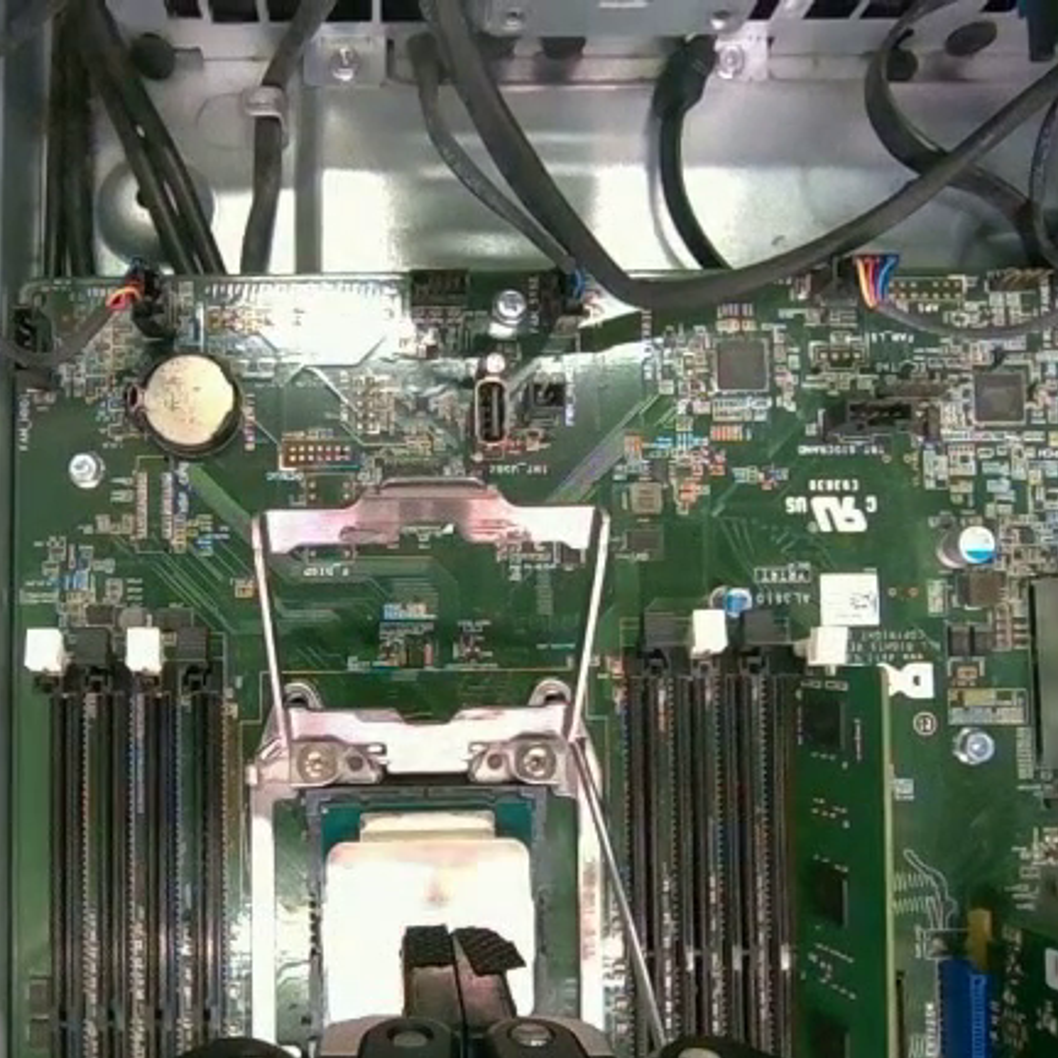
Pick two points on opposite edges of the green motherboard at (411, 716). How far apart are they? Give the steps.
Real size ≈ 22.5 cm
Opposite edges: (13, 716), (1037, 716)
Apparent size = 1037 − 13 = 1024 px
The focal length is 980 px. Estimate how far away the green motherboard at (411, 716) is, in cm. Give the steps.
Depth = focal length × real size ÷ apparent size = 980 × 22.5 ÷ 1024 = 21.5 cm
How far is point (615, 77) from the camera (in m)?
0.234
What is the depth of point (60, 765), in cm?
20.9
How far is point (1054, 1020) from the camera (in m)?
0.180
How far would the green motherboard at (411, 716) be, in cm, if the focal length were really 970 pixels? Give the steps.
Depth = focal length × real size ÷ apparent size = 970 × 22.5 ÷ 1024 = 21.3 cm
